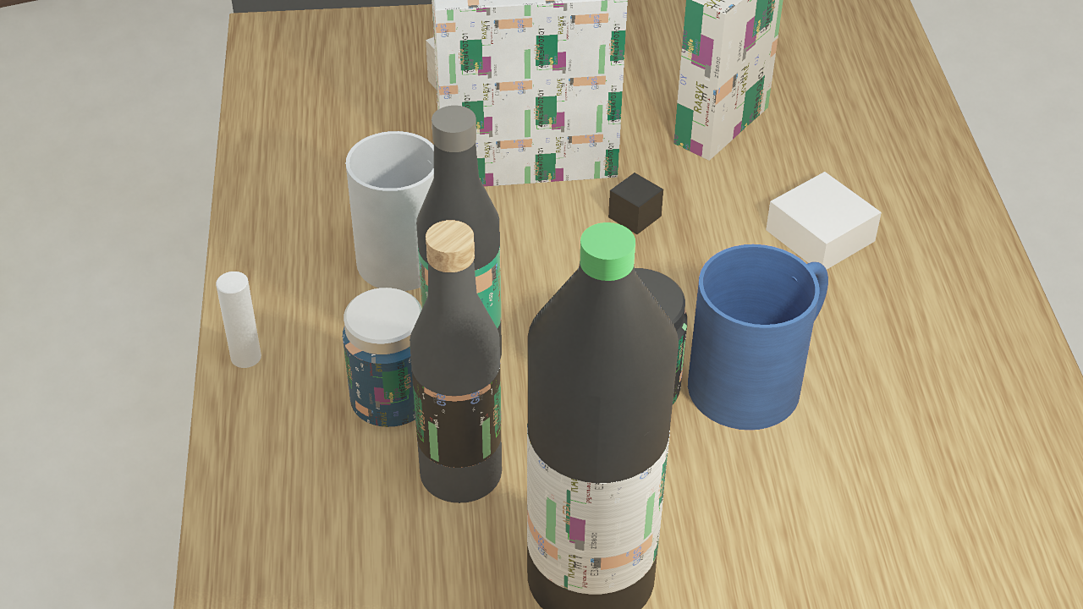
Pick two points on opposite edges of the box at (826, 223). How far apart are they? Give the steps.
Actual span: about 7.9 cm
Edge pixels: (784, 193), (861, 249)
Span in pixels = sqrt((861 - 784)^2 + (249 - 193)^2) = 95 px
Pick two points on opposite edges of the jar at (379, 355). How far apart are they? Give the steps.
Actual span: about 10.4 cm
Edge pixels: (375, 425), (384, 287)
Span in pixels = sqrt((384 - 375)^2 + (425 - 287)^2) = 138 px
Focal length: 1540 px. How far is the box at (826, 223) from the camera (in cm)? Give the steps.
Depth = focal length * actual span / span in pixels = 1540 * 7.9 / 95 = 128.1 cm
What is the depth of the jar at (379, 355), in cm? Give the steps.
Depth = focal length * actual span / span in pixels = 1540 * 10.4 / 138 = 116.1 cm
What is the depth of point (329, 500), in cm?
110.1
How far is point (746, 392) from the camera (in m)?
1.12
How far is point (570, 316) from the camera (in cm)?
85.7
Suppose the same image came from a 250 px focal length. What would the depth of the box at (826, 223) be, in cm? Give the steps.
Depth = focal length * actual span / span in pixels = 250 * 7.9 / 95 = 20.8 cm
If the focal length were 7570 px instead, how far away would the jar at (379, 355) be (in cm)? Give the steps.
Depth = focal length * actual span / span in pixels = 7570 * 10.4 / 138 = 570.5 cm
